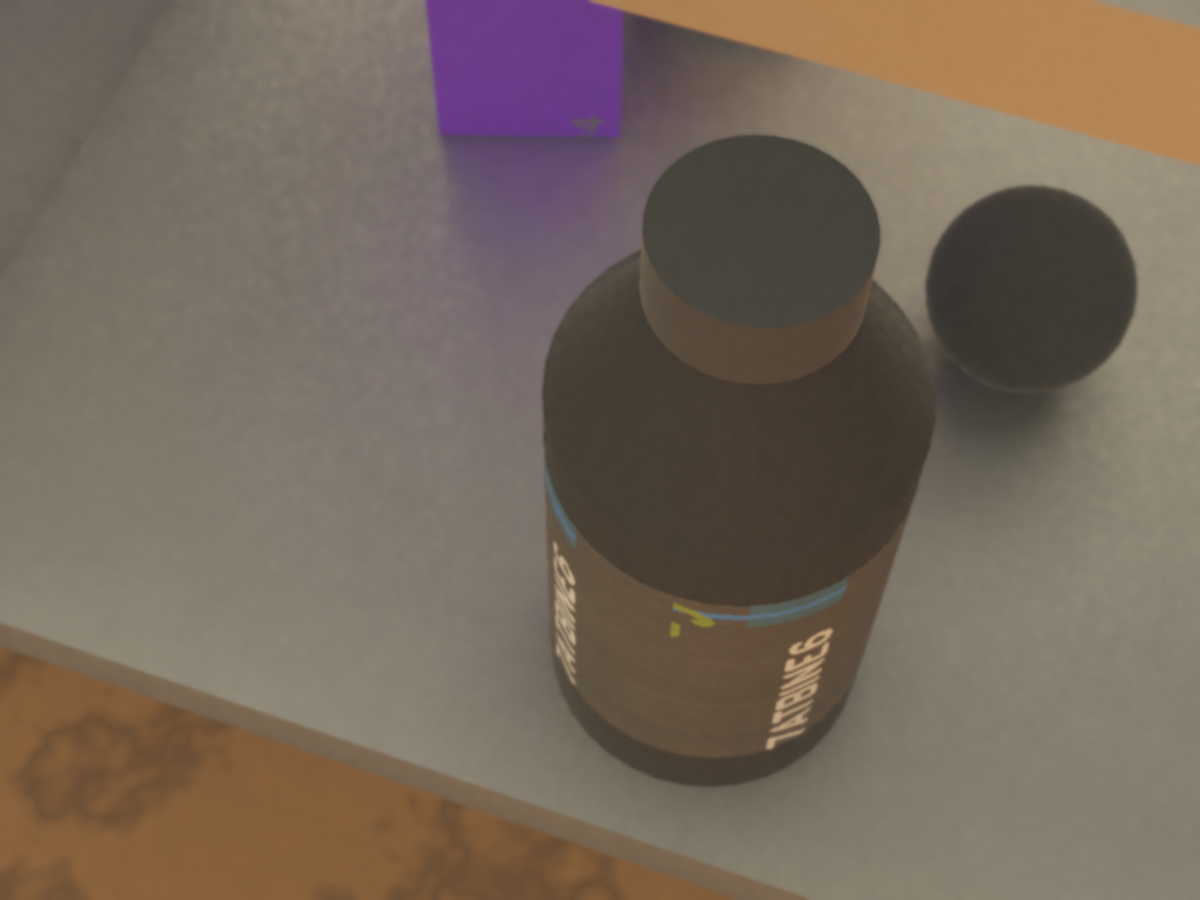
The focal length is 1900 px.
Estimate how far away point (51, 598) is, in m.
0.35
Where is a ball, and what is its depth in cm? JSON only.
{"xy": [1031, 289], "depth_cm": 34.6}
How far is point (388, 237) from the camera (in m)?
0.40
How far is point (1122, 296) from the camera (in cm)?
35.1
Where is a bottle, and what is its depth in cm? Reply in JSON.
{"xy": [729, 465], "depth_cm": 25.2}
